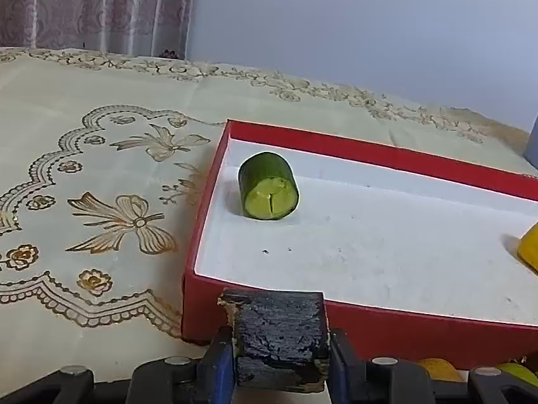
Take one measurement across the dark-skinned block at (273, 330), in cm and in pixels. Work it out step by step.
Physical size ≈ 3.0 cm
Opposite edges: (269, 390), (276, 291)
Size in the image = √((276 − 269)² + (390 − 291)²) = 99 px
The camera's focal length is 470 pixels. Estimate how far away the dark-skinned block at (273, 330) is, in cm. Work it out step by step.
Distance from the camera = focal length × physical size ÷ size in the image = 470 × 3.0 ÷ 99 = 14.2 cm
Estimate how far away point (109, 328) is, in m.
0.19
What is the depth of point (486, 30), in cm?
104.9
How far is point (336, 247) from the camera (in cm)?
27.3
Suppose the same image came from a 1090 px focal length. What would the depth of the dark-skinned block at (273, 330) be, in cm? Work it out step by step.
Distance from the camera = focal length × physical size ÷ size in the image = 1090 × 3.0 ÷ 99 = 33.0 cm
